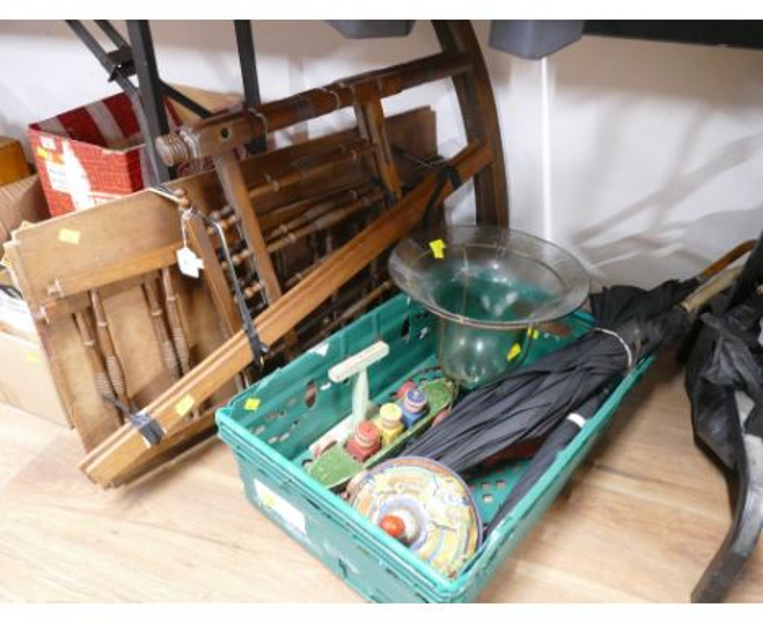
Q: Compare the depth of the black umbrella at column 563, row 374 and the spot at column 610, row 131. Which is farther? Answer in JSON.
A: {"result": "spot at column 610, row 131"}
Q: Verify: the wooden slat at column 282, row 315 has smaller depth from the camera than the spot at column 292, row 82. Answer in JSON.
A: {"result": true}
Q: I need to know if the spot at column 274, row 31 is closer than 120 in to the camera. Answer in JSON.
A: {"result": true}
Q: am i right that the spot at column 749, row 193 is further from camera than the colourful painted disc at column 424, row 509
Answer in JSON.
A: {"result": true}
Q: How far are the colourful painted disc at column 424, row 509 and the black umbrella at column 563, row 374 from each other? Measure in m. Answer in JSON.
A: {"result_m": 0.294}
